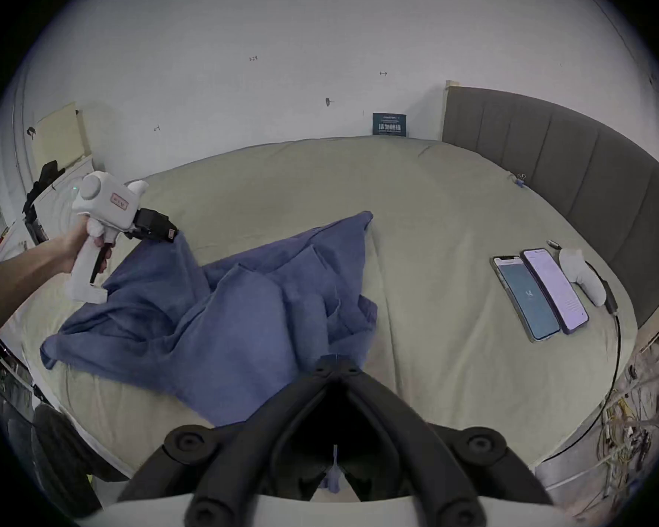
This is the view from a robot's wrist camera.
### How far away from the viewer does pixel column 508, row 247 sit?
10.4 in

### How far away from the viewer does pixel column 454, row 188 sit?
15.9 in

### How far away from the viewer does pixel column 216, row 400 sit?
5.8 in

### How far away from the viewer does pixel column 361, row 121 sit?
34.9 in

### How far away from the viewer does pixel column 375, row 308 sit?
8.2 in

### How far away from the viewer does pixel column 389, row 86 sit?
29.7 in

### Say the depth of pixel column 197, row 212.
15.7 in

